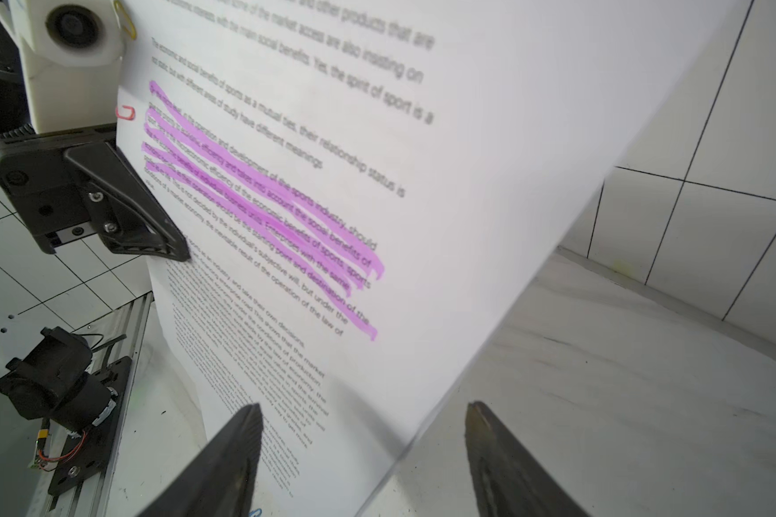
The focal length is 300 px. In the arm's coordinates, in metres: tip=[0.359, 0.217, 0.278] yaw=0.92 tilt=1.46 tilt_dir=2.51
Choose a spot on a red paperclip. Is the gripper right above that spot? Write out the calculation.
Red paperclip: pixel (127, 113)
Spot straight below the gripper: (376, 465)
Offset right in the picture ≈ -0.114 m
Offset up in the picture ≈ 0.122 m
Picture right, in the arm's axes = (cos(yaw), sin(yaw)) = (cos(0.92), sin(0.92)) = (0.606, 0.796)
Picture up, in the arm's axes = (-sin(yaw), cos(yaw)) = (-0.796, 0.606)
Move = offset right × picture right + offset up × picture up = -0.114 × (0.606, 0.796) + 0.122 × (-0.796, 0.606) = (-0.166, -0.017) m
New position = tip + move = (0.359, 0.217) + (-0.166, -0.017) = (0.193, 0.200) m
Distance to move = √((-0.166)² + (-0.017)²) = 0.167 m
Lined up (within 0.02 m)? 0.167 ≥ 0.02, so no
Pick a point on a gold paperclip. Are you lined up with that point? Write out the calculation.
Gold paperclip: pixel (131, 27)
Spot straight below the gripper: (376, 465)
Offset right in the picture ≈ -0.086 m
Offset up in the picture ≈ 0.117 m
Picture right, in the arm's axes = (cos(yaw), sin(yaw)) = (cos(0.92), sin(0.92)) = (0.606, 0.796)
Picture up, in the arm's axes = (-sin(yaw), cos(yaw)) = (-0.796, 0.606)
Move = offset right × picture right + offset up × picture up = -0.086 × (0.606, 0.796) + 0.117 × (-0.796, 0.606) = (-0.145, 0.002) m
New position = tip + move = (0.359, 0.217) + (-0.145, 0.002) = (0.214, 0.219) m
Distance to move = √((-0.145)² + 0.002²) = 0.145 m
Lined up (within 0.02 m)? 0.145 ≥ 0.02, so no
